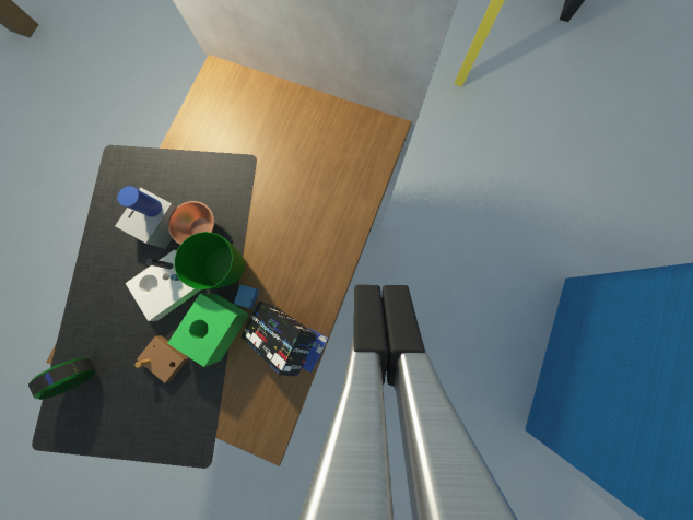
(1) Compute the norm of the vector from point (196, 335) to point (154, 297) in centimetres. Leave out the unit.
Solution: 13.2
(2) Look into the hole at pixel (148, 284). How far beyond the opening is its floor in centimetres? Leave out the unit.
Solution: 1.9
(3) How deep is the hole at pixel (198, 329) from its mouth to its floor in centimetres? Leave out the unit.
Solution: 5.4
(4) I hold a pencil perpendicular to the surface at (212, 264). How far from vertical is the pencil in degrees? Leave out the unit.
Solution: 0
